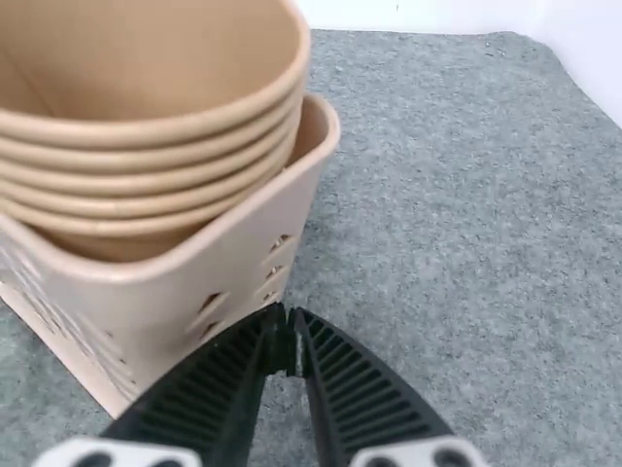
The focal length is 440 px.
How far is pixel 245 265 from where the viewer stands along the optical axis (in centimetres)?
11.2

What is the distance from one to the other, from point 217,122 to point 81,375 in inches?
7.51

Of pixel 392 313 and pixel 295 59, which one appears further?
pixel 392 313

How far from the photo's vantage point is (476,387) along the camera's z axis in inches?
9.76

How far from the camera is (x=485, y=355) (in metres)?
0.26

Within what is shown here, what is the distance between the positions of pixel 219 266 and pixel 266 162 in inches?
1.03

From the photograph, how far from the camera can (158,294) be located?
8.8 cm

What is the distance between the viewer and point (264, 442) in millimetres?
211

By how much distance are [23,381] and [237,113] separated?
207 millimetres

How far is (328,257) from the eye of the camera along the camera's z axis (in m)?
0.29

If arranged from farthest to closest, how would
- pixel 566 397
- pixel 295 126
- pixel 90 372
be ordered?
pixel 566 397, pixel 90 372, pixel 295 126

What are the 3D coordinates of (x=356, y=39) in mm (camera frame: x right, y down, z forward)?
(38, -208, 469)

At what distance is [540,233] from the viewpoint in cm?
33.5

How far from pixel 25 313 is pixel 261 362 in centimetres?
17.4

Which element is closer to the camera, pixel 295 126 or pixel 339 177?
pixel 295 126

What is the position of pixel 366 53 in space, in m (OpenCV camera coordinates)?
(0.048, -0.186, 0.454)

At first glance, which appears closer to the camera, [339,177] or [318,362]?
[318,362]

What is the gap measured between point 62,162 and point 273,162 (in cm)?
3.8

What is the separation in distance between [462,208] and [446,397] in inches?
5.91

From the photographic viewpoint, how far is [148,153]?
0.07 metres

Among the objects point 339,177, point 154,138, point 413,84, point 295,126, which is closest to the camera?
point 154,138

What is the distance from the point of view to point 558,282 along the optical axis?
12.10 inches

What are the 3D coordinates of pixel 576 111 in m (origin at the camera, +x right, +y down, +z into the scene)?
(0.266, -0.128, 0.457)
